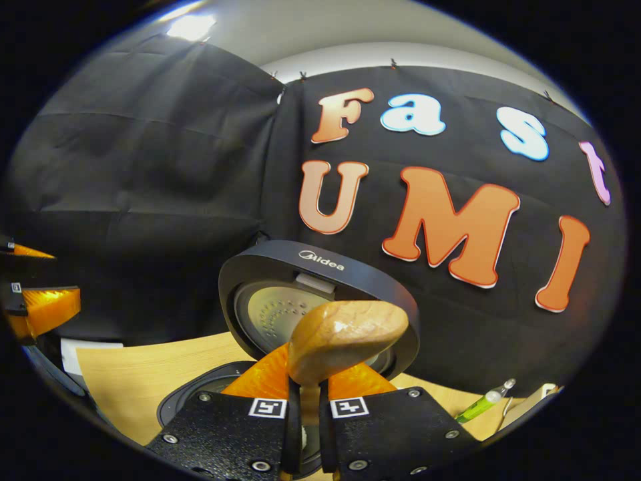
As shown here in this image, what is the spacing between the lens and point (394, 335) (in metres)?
0.068

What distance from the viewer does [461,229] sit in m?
0.481

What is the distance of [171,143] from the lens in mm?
609

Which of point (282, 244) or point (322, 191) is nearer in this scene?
point (282, 244)

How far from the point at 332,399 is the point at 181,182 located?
0.919 m

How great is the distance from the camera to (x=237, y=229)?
0.930 m

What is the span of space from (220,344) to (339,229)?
23.94 inches

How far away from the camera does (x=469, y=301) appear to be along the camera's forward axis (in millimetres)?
451

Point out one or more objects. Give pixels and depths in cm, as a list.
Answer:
- open lid (314, 281): 12.8 cm

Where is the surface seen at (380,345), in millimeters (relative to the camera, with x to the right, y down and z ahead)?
(23, 44, 68)

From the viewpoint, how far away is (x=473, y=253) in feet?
1.505

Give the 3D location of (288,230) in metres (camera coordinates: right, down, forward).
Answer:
(-0.124, -0.043, 0.830)

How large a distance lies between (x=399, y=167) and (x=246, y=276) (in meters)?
0.590

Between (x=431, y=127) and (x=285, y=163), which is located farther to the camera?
(x=285, y=163)

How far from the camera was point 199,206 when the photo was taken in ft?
2.603

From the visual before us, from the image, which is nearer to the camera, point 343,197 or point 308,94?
point 343,197

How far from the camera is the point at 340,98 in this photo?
693 millimetres

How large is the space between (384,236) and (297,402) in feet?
1.927
